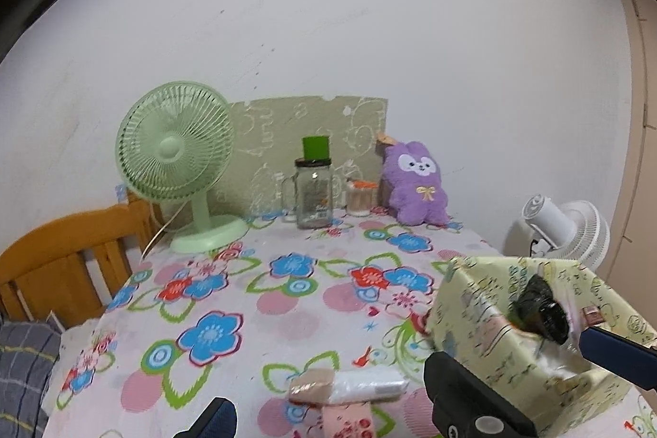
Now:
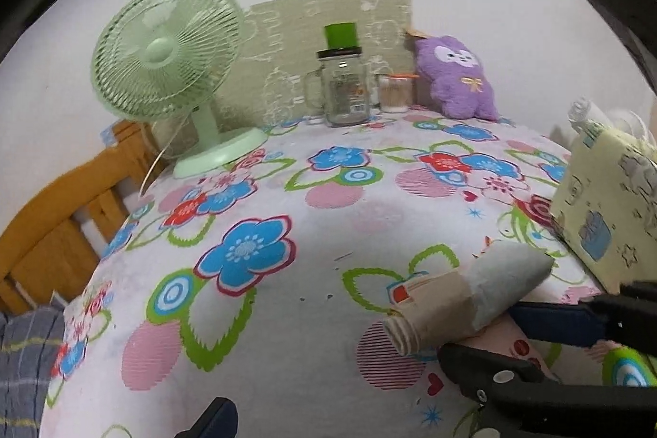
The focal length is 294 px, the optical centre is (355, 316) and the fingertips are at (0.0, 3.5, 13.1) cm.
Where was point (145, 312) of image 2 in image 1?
[140, 363]
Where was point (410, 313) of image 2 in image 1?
[295, 396]
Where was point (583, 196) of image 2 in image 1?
[444, 318]
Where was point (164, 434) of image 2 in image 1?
out of view
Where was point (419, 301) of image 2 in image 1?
[303, 389]
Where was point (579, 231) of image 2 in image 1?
[441, 344]
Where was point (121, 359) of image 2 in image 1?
[121, 390]
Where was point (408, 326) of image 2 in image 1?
[292, 402]
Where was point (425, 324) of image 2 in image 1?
[302, 403]
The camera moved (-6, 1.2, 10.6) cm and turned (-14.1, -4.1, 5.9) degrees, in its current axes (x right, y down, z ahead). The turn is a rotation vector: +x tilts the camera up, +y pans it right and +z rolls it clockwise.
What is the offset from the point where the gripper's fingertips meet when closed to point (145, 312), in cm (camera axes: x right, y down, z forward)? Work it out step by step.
Same point in image 1: (140, 363)
Lens distortion: too large to triangulate
Estimated depth: about 18.2 cm
Right of the camera: about -16.0 cm
Down from the camera: about -0.4 cm
From the fingertips = (right, down, depth) - fingertips = (-16.0, -0.4, 18.2) - (0.0, 3.5, 13.1) = (-16.0, -3.9, 5.1) cm
Between the fingers? no
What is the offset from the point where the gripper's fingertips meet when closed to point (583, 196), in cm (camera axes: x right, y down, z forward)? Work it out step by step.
Same point in image 1: (444, 318)
Lens distortion: too large to triangulate
Estimated depth: about 14.0 cm
Right of the camera: about 15.4 cm
Down from the camera: about -8.1 cm
From the fingertips = (right, down, depth) - fingertips = (15.4, -8.1, 14.0) - (0.0, 3.5, 13.1) = (15.4, -11.6, 0.9) cm
Between the fingers? no
